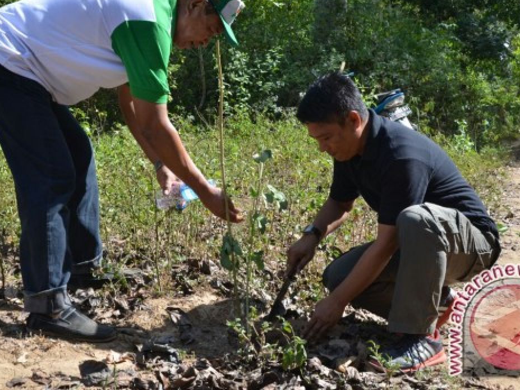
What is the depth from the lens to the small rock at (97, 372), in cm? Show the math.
Edges: (79, 372), (111, 372)
Real span parallel to the image plane ≈ 13.2 cm
Span in pixels = 111 - 79 = 32 px
Focal length ≈ 730 px
Depth = focal length * real span / span in pixels = 730 * 13.2 / 32 = 301.1 cm
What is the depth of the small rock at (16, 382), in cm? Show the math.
Edges: (6, 383), (26, 381)
Real span parallel to the image plane ≈ 7.9 cm
Span in pixels = sqrt((26 - 6)^2 + (383 - 381)^2) = 20 px
Depth = focal length * real span / span in pixels = 730 * 7.9 / 20 = 288.4 cm
